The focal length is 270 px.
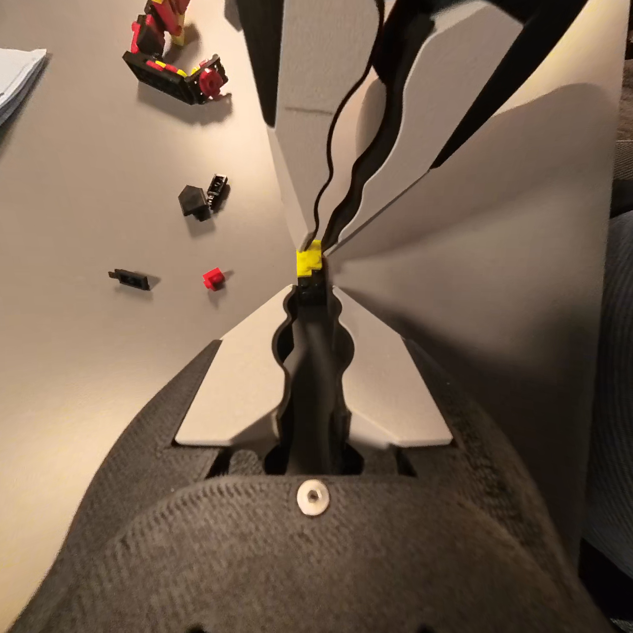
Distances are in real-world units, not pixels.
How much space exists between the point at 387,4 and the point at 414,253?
21.9cm

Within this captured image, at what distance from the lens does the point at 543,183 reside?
0.584ft

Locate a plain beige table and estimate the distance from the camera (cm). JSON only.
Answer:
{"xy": [85, 342], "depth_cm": 14.5}

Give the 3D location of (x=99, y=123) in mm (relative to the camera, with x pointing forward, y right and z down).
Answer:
(186, -152, -135)

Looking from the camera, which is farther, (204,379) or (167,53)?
(167,53)

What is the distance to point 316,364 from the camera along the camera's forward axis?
144 millimetres

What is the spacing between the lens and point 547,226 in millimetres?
169

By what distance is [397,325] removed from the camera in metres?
0.150

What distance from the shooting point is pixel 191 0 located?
0.734 ft

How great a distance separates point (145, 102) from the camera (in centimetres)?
19.2

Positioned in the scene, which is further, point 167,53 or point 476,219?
point 167,53

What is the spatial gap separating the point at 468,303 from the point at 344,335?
3.75 inches

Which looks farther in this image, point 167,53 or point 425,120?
point 167,53

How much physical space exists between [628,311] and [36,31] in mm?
475

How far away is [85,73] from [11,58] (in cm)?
5.5

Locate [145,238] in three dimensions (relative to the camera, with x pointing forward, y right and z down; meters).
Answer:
(0.163, -0.105, -0.048)

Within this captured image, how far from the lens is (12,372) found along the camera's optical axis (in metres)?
0.140

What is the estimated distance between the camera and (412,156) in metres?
0.097
